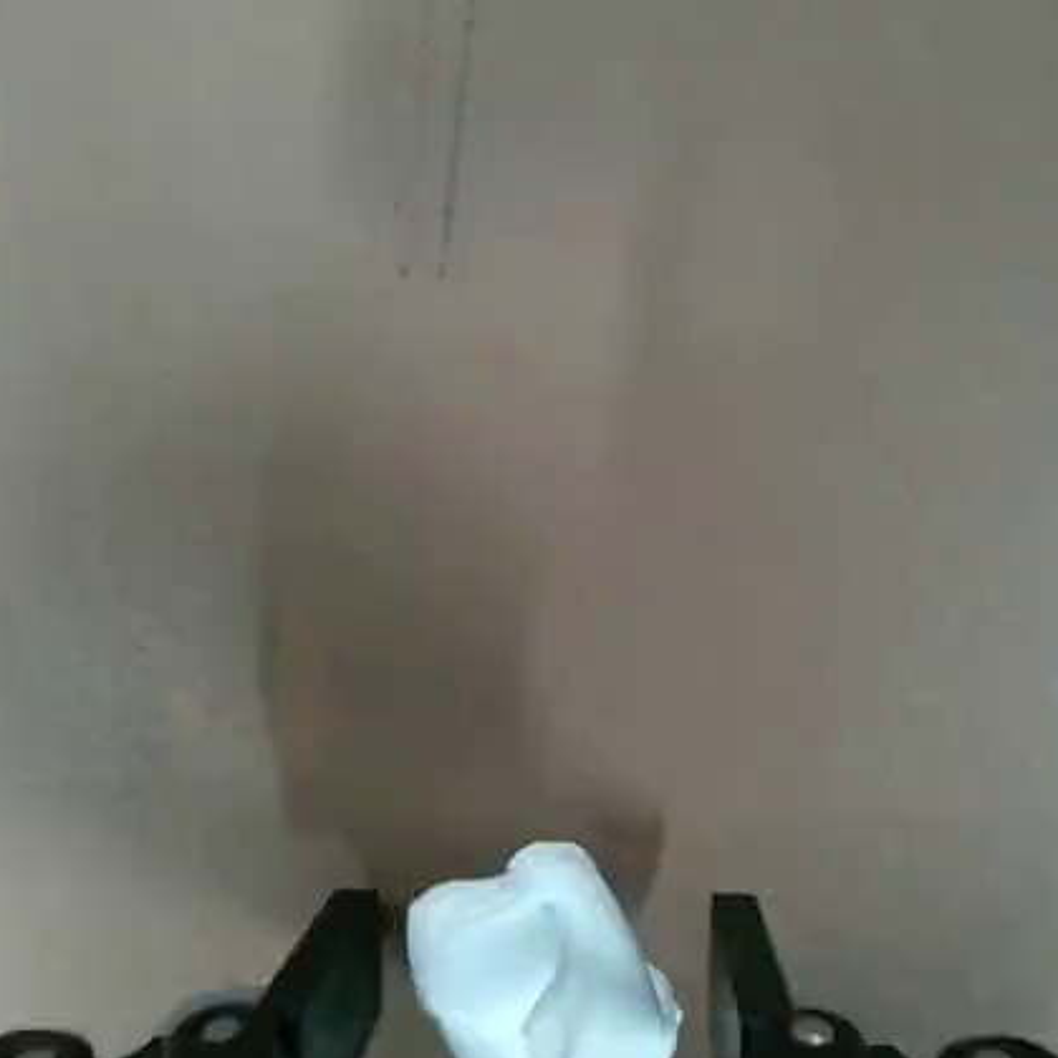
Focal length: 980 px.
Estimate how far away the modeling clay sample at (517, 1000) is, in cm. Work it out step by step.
Physical span: about 3.1 cm
Edge pixels: (446, 1044), (631, 930)
Span in the image = sqrt((631 - 446)^2 + (1044 - 930)^2) = 217 px
Depth = focal length * physical span / span in the image = 980 * 3.1 / 217 = 14.0 cm
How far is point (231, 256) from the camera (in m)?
0.13
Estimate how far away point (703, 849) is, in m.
0.16
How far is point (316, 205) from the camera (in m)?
0.13
